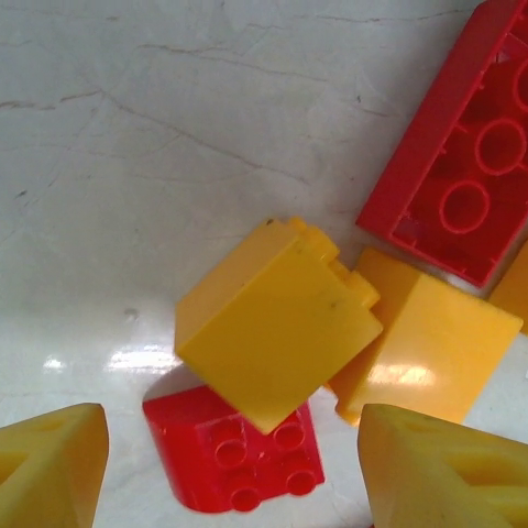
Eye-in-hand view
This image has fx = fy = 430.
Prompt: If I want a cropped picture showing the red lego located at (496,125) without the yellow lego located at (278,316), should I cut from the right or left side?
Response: left

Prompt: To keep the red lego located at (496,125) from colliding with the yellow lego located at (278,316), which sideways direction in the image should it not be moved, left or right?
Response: left

